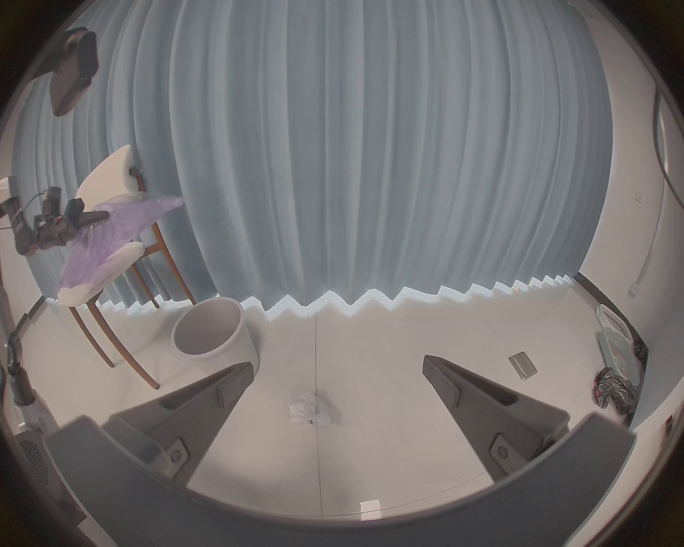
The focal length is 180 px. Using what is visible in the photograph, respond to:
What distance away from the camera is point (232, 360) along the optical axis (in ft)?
1.443

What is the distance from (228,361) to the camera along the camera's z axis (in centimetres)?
43.0
